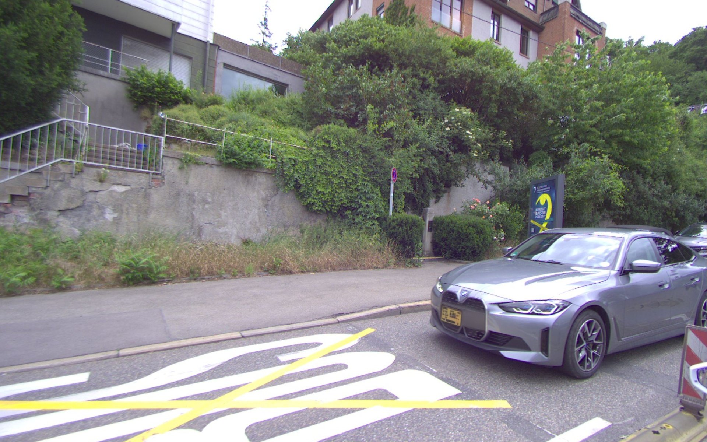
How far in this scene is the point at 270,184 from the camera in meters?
10.2

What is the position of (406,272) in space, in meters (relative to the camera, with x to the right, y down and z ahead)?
(1.23, 1.14, 8.80)

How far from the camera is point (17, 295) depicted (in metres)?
5.69

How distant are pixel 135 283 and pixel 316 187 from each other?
5236 mm

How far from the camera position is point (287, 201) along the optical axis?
410 inches

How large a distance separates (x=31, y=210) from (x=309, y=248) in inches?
231

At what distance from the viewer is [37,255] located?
20.9 feet

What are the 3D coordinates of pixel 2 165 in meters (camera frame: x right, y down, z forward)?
(-7.87, -1.24, 8.06)

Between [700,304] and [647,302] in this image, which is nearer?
[647,302]

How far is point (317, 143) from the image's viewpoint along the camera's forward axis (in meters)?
10.9

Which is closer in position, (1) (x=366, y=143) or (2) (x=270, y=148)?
(2) (x=270, y=148)

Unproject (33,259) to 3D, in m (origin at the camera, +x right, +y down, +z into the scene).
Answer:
(-5.53, 0.60, 6.22)

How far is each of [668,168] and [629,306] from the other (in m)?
16.0

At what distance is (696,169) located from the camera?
17.9 m

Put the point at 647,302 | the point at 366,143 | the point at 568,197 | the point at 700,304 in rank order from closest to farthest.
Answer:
the point at 647,302 < the point at 700,304 < the point at 366,143 < the point at 568,197

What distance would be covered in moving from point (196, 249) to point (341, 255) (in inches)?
136

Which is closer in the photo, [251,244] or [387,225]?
[251,244]

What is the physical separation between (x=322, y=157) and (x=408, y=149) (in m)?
2.98

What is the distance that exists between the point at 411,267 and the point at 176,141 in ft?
25.6

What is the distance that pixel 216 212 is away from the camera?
30.7ft

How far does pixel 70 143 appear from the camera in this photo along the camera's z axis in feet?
32.4

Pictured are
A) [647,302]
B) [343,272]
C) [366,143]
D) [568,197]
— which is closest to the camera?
[647,302]

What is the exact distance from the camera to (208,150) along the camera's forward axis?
10.5 m
